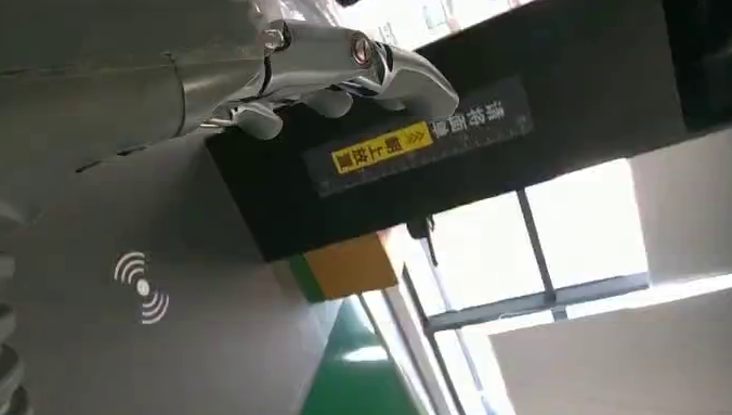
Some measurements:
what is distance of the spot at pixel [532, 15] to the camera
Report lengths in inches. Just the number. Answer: 15.4
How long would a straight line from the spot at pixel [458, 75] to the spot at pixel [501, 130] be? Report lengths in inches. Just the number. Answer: 2.5
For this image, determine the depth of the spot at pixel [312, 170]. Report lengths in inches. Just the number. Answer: 18.8
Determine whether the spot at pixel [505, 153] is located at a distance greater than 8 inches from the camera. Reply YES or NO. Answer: YES
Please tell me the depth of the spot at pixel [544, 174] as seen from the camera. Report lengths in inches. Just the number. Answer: 17.3
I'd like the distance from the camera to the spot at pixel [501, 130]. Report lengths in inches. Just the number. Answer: 16.9
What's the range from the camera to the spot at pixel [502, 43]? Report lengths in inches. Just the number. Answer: 15.8
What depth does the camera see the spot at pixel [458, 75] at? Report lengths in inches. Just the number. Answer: 16.4
